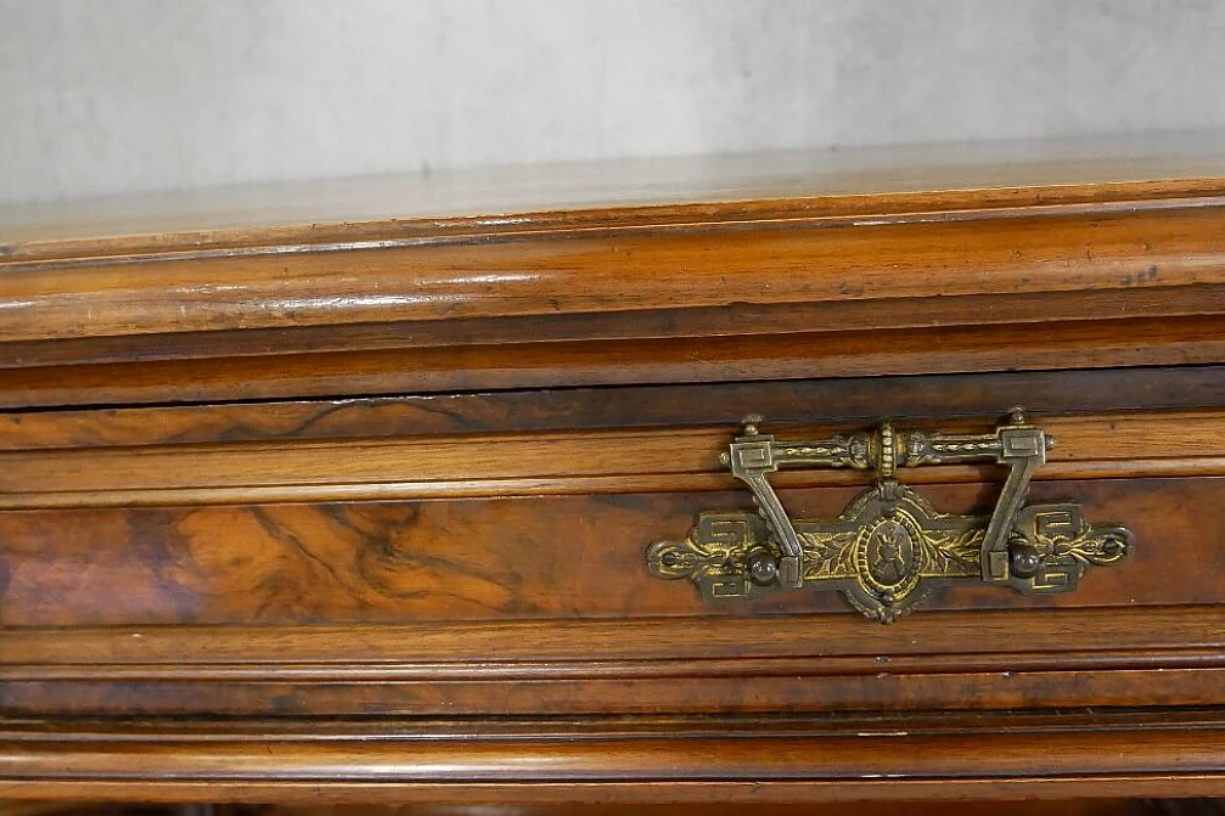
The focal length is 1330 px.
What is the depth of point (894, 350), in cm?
40.3
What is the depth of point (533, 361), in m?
0.415
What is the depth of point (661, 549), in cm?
43.3
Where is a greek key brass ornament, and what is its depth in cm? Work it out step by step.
Pixel: (889, 527)
Opposite edges: (651, 545), (1123, 527)
Size in pixels = sqrt((1123 - 651)^2 + (545 - 527)^2) = 472 px
Real size: about 15.0 cm
Depth = focal length * real size / size in pixels = 1330 * 15.0 / 472 = 42.3 cm
